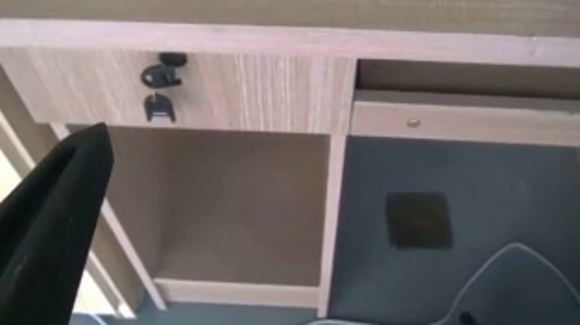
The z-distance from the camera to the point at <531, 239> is 109.8 cm.
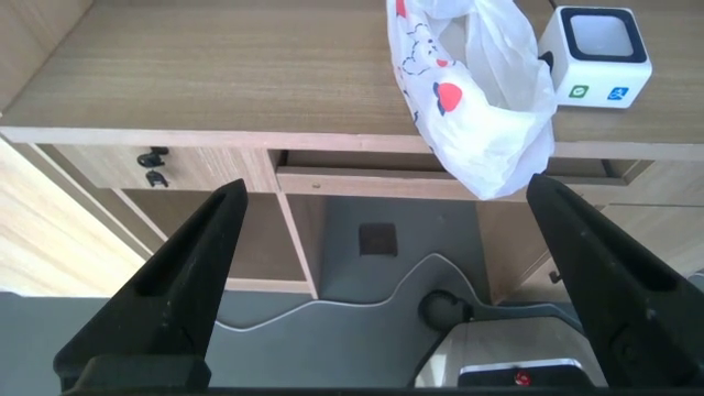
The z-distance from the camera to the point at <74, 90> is 46.2 cm.
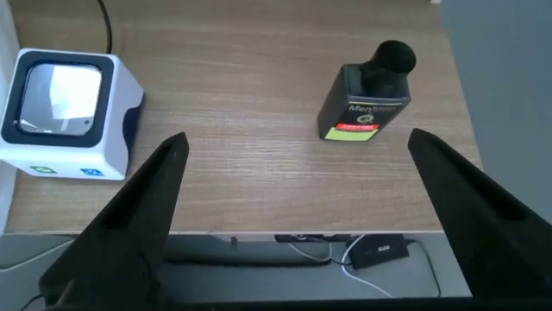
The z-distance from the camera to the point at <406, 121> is 36.3 cm.
